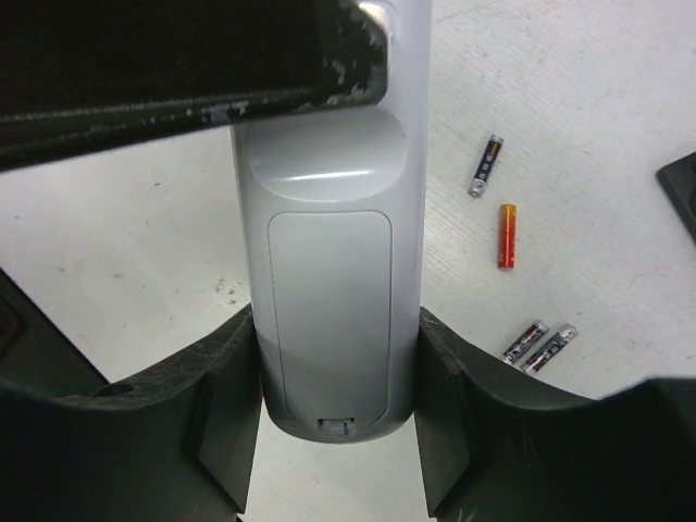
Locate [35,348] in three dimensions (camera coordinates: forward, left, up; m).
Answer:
(0.346, 0.254, -0.073)

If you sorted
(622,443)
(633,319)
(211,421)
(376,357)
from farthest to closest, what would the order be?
(633,319), (376,357), (211,421), (622,443)

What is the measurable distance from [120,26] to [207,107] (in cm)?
1.5

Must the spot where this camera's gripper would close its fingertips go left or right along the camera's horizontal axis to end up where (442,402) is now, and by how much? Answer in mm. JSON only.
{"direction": "right", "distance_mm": 26}

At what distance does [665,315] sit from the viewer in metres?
0.274

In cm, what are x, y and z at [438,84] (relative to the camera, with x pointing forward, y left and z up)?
(31.0, -6.8, 12.7)

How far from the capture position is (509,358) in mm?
282

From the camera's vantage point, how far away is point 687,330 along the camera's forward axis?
0.271 m

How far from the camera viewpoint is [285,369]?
0.358 ft

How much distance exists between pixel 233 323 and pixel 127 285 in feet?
0.852

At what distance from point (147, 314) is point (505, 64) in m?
0.326

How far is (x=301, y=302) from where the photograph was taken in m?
0.103

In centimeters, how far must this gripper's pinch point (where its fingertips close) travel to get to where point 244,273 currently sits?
18.8

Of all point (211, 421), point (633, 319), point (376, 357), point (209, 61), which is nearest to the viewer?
point (209, 61)

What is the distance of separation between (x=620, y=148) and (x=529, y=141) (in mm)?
59

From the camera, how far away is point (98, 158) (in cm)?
35.1

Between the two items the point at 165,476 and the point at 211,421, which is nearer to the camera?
the point at 165,476

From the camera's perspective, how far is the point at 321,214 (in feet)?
0.309

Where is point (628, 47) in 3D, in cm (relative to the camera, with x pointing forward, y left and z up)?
(29.1, -19.4, 14.6)

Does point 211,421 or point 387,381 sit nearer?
point 211,421

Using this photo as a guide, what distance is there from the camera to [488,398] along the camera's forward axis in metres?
0.070

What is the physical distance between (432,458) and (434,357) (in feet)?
0.097

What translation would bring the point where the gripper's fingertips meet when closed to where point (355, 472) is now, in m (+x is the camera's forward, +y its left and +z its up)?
(0.149, -0.009, -0.130)

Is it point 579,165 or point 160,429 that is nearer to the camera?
point 160,429

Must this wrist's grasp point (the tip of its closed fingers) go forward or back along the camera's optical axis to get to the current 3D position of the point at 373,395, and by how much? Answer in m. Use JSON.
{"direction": "back", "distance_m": 0.038}

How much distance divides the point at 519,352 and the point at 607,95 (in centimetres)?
18.6

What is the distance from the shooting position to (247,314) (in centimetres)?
12.7
